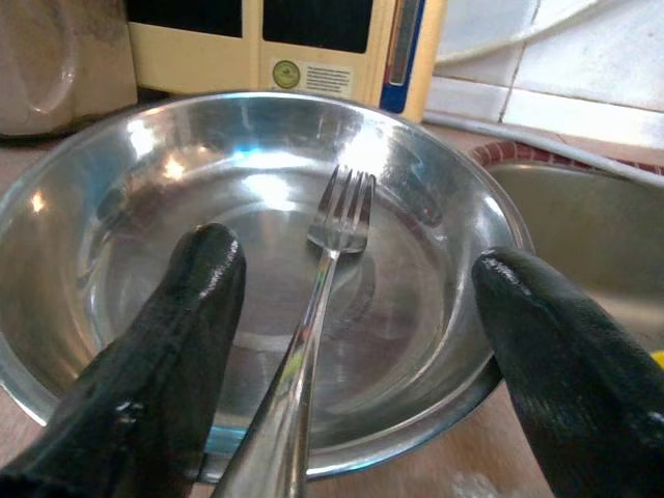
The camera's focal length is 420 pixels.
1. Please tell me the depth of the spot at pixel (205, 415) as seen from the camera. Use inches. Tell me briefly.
The spot at pixel (205, 415) lies at roughly 2.9 inches from the camera.
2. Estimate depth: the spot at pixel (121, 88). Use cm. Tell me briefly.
Seen from the camera, the spot at pixel (121, 88) lies at a depth of 28.0 centimeters.
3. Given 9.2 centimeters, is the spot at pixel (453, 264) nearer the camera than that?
No.
